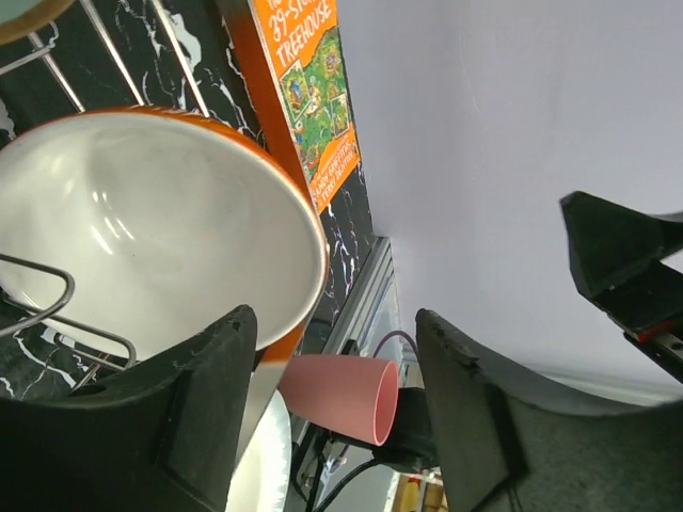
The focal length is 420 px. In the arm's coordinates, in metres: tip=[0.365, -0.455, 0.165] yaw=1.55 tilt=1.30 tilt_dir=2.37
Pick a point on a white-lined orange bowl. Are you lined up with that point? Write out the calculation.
White-lined orange bowl: pixel (209, 250)
Spot straight below the gripper: (155, 295)
Offset right in the image ≈ 0.010 m
Offset up in the image ≈ 0.020 m
Image right, in the arm's axes = (cos(yaw), sin(yaw)) = (cos(1.55), sin(1.55)) = (0.021, 1.000)
Image up, in the arm's axes = (-sin(yaw), cos(yaw)) = (-1.000, 0.021)
Move = offset right × image right + offset up × image up = 0.010 × (0.021, 1.000) + 0.020 × (-1.000, 0.021) = (-0.020, 0.010) m
Target = tip + move = (0.365, -0.455) + (-0.020, 0.010) = (0.345, -0.445) m
Distance to move = √((-0.020)² + 0.010²) = 0.022 m
Lined up (within 0.02 m)? 0.022 ≥ 0.02, so no
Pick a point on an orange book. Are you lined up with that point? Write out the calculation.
Orange book: pixel (285, 40)
Spot straight below the gripper: (155, 295)
Offset right in the image ≈ 0.164 m
Offset up in the image ≈ 0.178 m
Image right, in the arm's axes = (cos(yaw), sin(yaw)) = (cos(1.55), sin(1.55)) = (0.021, 1.000)
Image up, in the arm's axes = (-sin(yaw), cos(yaw)) = (-1.000, 0.021)
Move = offset right × image right + offset up × image up = 0.164 × (0.021, 1.000) + 0.178 × (-1.000, 0.021) = (-0.175, 0.168) m
Target = tip + move = (0.365, -0.455) + (-0.175, 0.168) = (0.190, -0.287) m
Distance to move = √((-0.175)² + 0.168²) = 0.243 m
Lined up (within 0.02 m)? 0.243 ≥ 0.02, so no
